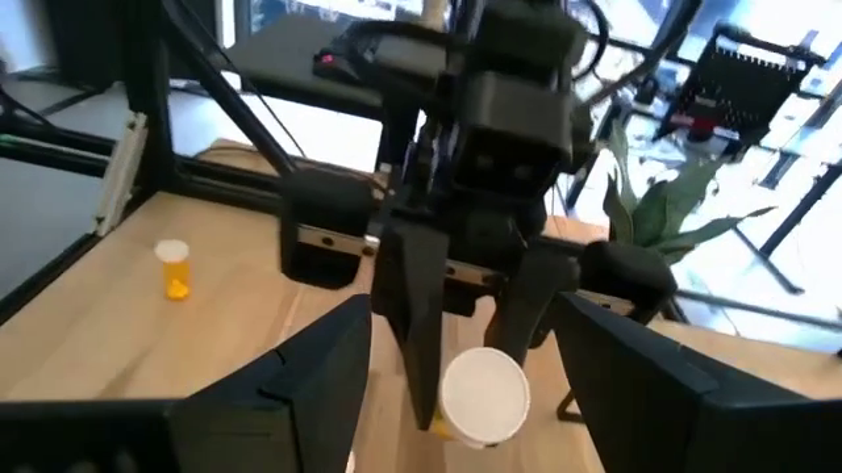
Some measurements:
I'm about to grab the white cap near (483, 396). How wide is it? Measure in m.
around 0.03 meters

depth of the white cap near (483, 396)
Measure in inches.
around 5 inches

